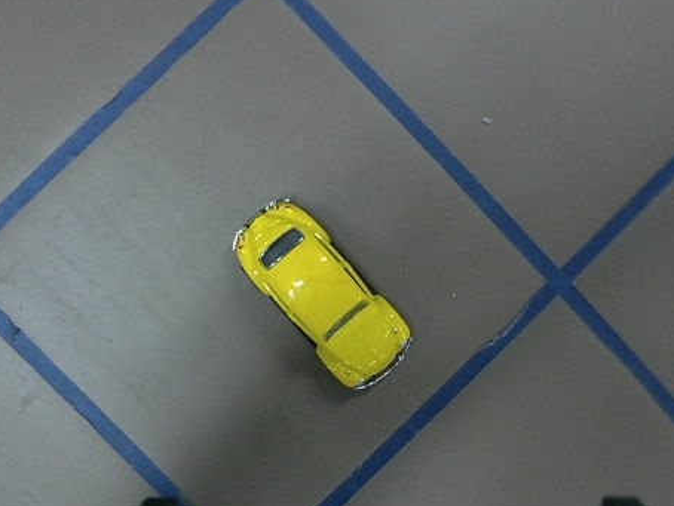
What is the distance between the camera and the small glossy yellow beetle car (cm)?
Approximately 35.3 cm

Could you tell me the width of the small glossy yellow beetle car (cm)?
Approximately 4.1 cm

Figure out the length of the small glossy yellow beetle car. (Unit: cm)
Approximately 11.4 cm

